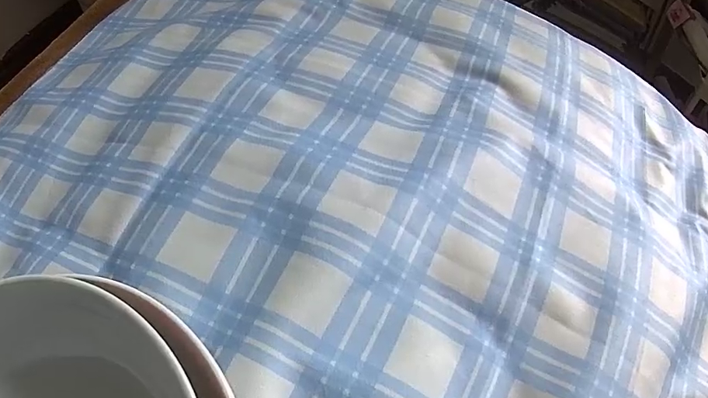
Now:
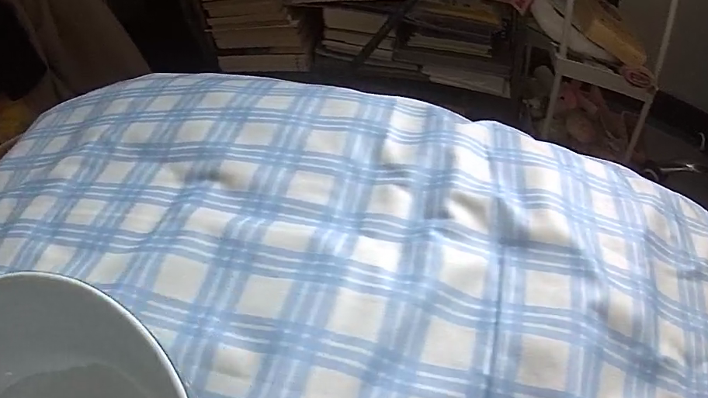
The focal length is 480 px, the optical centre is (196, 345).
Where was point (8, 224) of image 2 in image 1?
[191, 52]
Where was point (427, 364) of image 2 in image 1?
[702, 358]
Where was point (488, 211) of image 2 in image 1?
out of view
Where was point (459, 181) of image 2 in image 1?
[705, 182]
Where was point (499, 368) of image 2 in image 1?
out of view
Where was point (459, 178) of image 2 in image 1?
[704, 180]
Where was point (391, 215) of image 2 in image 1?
[665, 192]
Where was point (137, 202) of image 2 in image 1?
[398, 72]
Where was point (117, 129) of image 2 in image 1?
out of view
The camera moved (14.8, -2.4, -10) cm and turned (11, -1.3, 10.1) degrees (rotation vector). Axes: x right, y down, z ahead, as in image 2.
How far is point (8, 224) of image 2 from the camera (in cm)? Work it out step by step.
In image 1: (191, 52)
Lens distortion: too large to triangulate
Depth ≈ 40.8 cm
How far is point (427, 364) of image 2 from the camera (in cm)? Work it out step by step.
In image 1: (702, 358)
Lens distortion: too large to triangulate
Depth ≈ 23.9 cm
